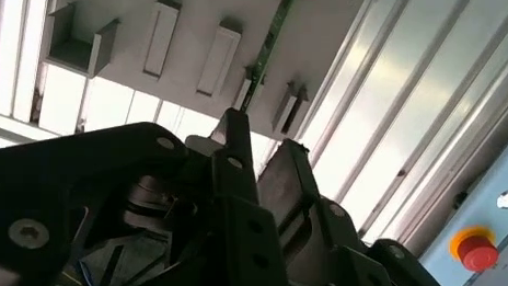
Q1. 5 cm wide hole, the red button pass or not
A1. Yes

